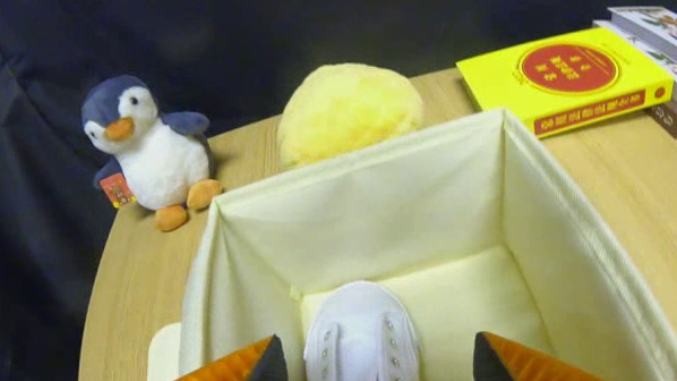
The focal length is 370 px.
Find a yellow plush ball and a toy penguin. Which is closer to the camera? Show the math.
Yellow plush ball: pixel (356, 104), depth: about 35.5 cm
Toy penguin: pixel (160, 152), depth: about 41.5 cm
Compare the depths: 35.5 < 41.5
Closer to the camera: yellow plush ball
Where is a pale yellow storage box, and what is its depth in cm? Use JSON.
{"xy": [446, 214], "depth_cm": 27.0}
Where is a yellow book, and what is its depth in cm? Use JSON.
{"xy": [572, 78], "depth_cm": 39.3}
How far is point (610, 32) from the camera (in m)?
0.432
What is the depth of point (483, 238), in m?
0.304
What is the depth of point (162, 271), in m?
0.419
